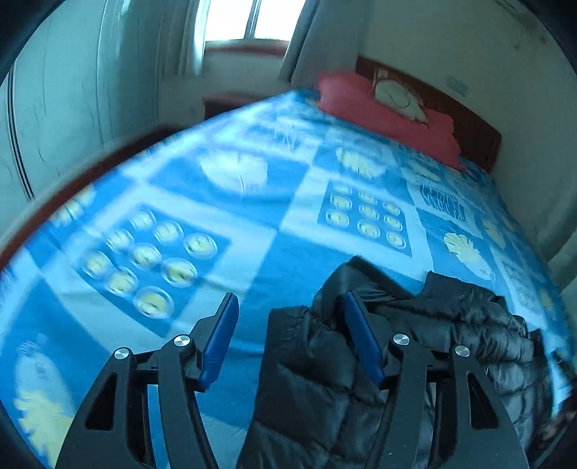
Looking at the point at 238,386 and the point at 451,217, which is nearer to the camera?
the point at 238,386

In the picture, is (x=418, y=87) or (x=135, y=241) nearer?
(x=135, y=241)

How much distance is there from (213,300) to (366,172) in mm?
437

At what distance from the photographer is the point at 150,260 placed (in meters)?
0.204

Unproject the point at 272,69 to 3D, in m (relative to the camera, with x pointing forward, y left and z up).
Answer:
(1.163, 0.132, 1.176)

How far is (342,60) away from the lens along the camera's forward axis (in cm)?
96.3

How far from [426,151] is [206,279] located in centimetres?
105.4

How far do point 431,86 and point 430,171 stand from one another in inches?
33.72

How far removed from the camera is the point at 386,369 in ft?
0.199

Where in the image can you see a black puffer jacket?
[430, 328]

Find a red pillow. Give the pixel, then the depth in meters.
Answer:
(382, 108), 0.841 meters

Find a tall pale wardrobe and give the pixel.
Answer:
(65,108)

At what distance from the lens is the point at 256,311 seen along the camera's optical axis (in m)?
0.197

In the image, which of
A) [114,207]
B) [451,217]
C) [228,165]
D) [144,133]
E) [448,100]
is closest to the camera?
[114,207]

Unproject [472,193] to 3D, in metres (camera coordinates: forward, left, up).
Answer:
(0.647, -0.723, 0.192)

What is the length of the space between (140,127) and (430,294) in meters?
2.265

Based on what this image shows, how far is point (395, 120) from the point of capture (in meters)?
0.839

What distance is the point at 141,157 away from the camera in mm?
345

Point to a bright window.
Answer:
(249, 18)

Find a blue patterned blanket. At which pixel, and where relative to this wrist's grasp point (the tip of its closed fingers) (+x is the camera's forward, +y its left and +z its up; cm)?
(223, 202), offset (17.0, 9.7, 9.1)

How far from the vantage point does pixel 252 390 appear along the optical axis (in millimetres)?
142

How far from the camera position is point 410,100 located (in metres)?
0.818
